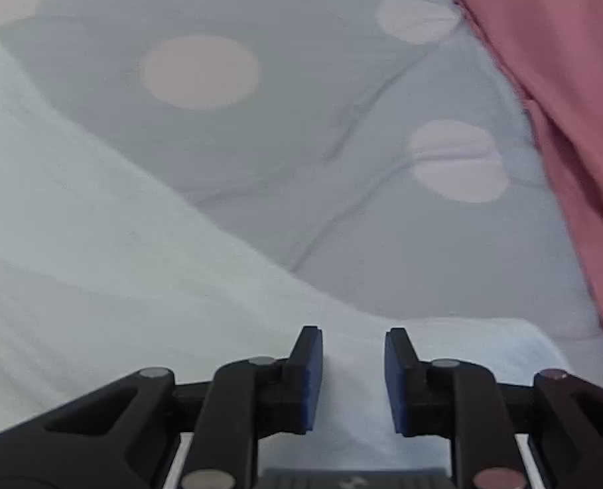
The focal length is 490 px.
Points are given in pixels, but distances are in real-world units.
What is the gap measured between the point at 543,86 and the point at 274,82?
189mm

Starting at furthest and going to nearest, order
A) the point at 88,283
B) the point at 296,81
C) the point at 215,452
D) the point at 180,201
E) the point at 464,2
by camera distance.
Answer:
the point at 464,2 → the point at 296,81 → the point at 180,201 → the point at 88,283 → the point at 215,452

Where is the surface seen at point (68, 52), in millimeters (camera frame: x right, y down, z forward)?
(-143, -113, 266)

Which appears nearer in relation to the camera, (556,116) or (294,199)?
(294,199)

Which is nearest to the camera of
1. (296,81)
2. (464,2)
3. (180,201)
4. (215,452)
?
(215,452)

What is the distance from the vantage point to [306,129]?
10.69 inches

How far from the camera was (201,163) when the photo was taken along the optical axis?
0.246 metres

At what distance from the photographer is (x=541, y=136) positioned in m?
0.306

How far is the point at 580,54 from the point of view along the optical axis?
0.300m

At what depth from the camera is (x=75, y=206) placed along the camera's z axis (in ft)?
0.723

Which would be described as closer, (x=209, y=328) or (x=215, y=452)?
(x=215, y=452)

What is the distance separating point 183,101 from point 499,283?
0.195 m

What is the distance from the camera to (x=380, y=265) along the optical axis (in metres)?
0.238

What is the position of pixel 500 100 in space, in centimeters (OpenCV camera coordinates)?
(13.7, -10.1, 32.3)

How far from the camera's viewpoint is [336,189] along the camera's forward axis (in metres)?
0.255

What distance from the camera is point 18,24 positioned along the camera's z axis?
27.1 cm

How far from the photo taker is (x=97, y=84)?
258 mm

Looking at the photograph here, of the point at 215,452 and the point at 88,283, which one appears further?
the point at 88,283

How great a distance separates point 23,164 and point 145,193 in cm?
6.8

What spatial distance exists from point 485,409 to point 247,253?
0.542 ft

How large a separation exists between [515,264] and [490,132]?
9.6 centimetres

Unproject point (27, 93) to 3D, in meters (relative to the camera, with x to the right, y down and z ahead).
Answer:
(-0.150, -0.079, 0.235)

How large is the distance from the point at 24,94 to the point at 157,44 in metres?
0.088
